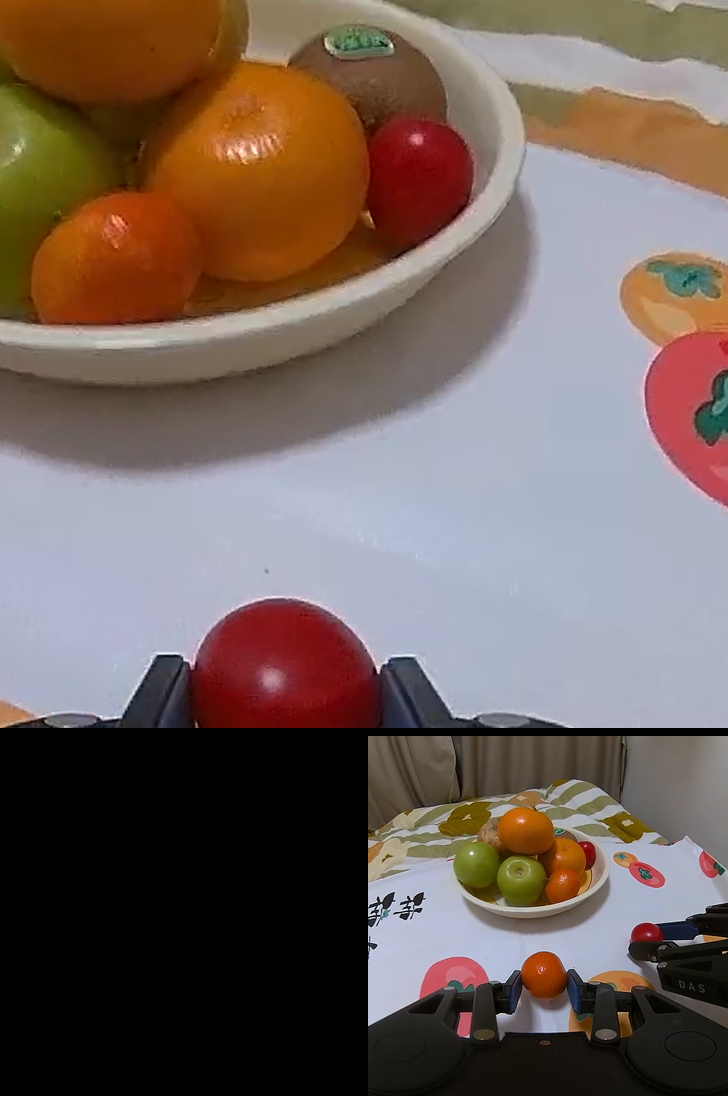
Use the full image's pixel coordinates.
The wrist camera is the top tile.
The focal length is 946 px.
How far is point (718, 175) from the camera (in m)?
0.558
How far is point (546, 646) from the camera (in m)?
0.177
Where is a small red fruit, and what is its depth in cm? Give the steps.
Pixel: (418, 173)
Edges: (368, 184), (473, 186)
Size in the image = sqrt((473 - 368)^2 + (186 - 184)^2) = 105 px
Real size: about 2.6 cm
Depth = focal length * real size / size in the image = 946 * 2.6 / 105 = 23.4 cm
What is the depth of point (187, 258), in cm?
19.7
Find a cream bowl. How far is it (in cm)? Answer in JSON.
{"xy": [486, 211], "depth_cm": 21.2}
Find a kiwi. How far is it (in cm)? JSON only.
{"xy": [373, 71], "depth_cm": 24.1}
